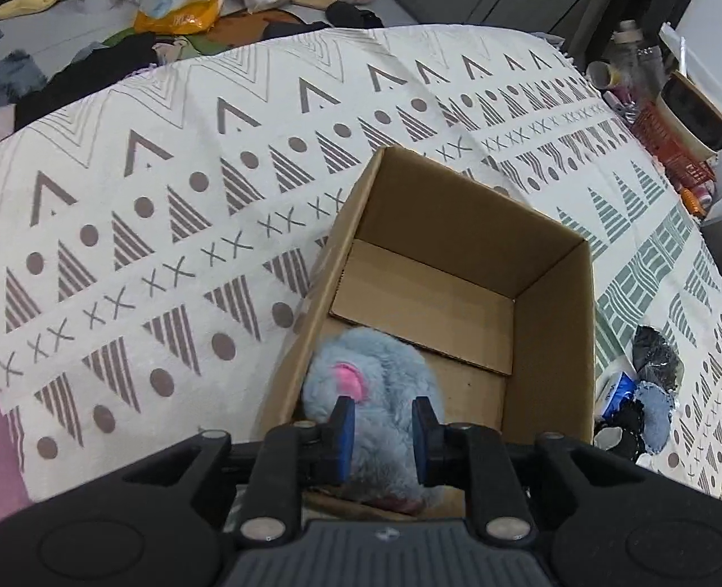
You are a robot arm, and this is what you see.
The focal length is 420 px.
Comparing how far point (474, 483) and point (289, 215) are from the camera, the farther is point (289, 215).
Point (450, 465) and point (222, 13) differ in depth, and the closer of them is point (450, 465).
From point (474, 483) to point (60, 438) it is 23.9 centimeters.
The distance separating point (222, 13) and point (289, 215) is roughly 107.9 centimeters.
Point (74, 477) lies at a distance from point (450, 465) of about 22.1 centimeters.
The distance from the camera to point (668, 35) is 50.8 centimeters.
